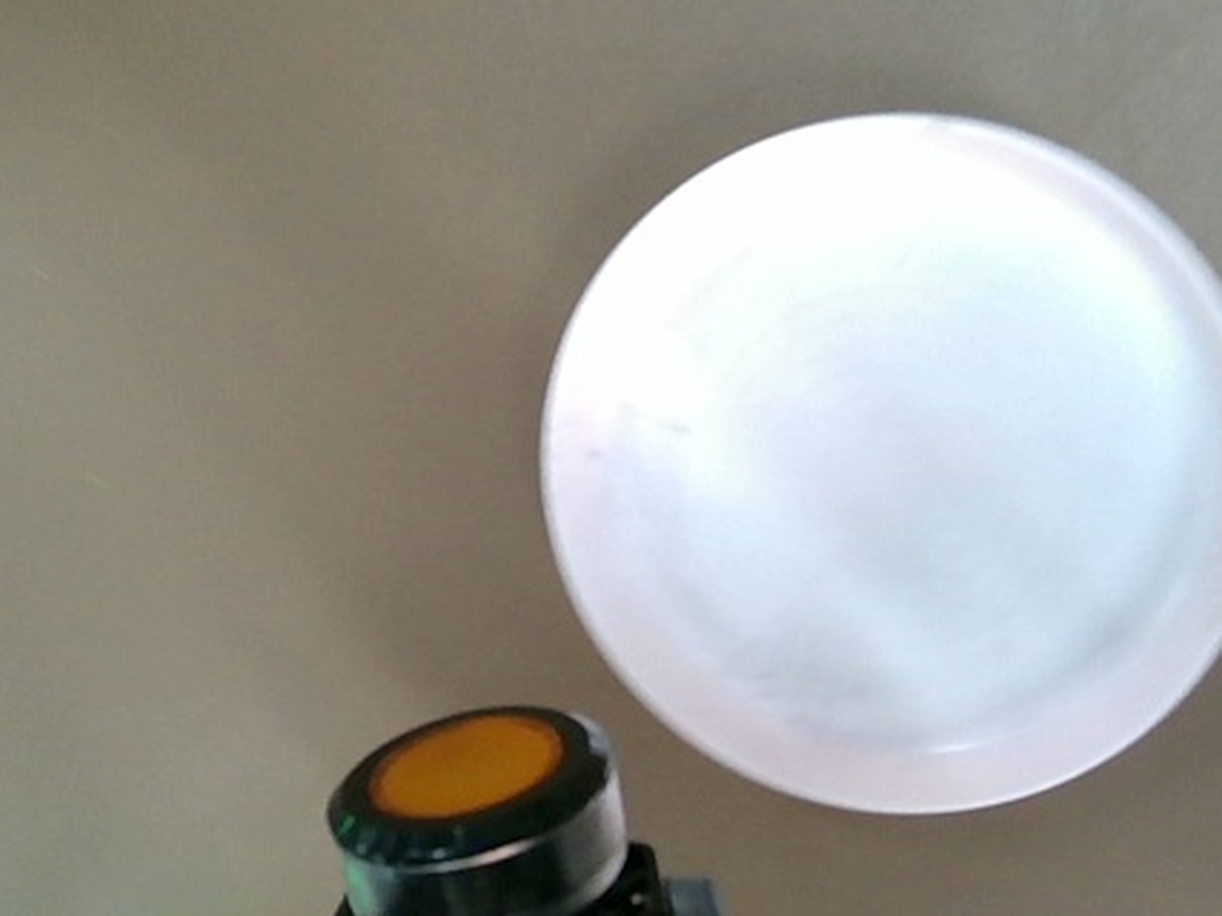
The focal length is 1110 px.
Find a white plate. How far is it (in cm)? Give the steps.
Location: (908, 436)
Edge pixels: (907, 115), (907, 811)
Size in the image = 811 − 115 = 696 px
True size ≈ 18.3 cm
Distance = focal length × true size / size in the image = 1110 × 18.3 / 696 = 29.2 cm
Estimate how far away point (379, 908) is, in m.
0.127
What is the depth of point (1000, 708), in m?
0.300
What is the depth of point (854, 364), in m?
0.293
